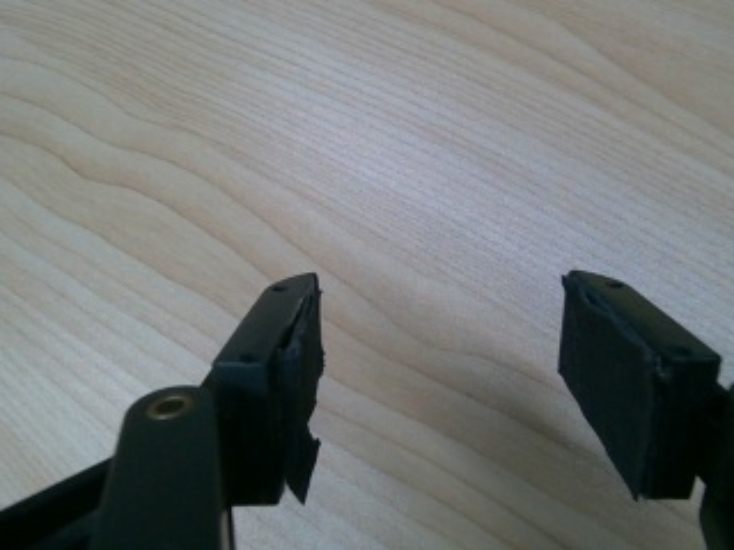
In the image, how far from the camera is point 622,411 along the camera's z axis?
0.246 ft

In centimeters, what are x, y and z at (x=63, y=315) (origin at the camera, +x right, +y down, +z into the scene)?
(-9.5, 1.3, 16.2)

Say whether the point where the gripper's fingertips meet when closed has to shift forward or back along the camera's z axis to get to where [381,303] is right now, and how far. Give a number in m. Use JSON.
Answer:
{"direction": "forward", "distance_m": 0.032}

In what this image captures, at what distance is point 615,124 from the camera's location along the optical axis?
0.484ft

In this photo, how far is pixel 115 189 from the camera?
174mm

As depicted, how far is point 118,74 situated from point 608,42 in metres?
0.176

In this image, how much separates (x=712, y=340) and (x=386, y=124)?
0.114 metres

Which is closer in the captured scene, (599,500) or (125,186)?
(599,500)

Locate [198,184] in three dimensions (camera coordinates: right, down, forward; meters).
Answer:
(-0.056, -0.030, 0.169)

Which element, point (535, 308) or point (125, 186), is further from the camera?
point (125, 186)

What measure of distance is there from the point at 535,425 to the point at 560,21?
132 mm

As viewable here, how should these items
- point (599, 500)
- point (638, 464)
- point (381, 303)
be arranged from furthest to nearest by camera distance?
point (381, 303) → point (599, 500) → point (638, 464)

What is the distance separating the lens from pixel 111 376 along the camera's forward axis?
0.152 m

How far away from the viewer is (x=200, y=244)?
0.161 m

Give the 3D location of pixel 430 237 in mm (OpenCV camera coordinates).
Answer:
(19, -11, 147)

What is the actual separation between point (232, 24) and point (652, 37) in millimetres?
148

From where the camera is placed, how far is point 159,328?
0.505 ft

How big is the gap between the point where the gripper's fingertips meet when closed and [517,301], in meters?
0.035

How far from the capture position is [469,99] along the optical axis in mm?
160

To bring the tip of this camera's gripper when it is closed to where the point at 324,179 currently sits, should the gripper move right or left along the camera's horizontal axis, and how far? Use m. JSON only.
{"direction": "left", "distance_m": 0.030}

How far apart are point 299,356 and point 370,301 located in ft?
0.218

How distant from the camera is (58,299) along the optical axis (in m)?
0.164

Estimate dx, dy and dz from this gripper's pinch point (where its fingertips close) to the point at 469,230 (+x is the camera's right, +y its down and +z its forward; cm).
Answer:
(1.4, -2.2, 3.4)

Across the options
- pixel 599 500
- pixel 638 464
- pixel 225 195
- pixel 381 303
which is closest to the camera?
pixel 638 464

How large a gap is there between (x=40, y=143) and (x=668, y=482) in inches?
8.47

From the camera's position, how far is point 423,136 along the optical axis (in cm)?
15.9

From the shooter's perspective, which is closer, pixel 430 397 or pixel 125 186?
pixel 430 397
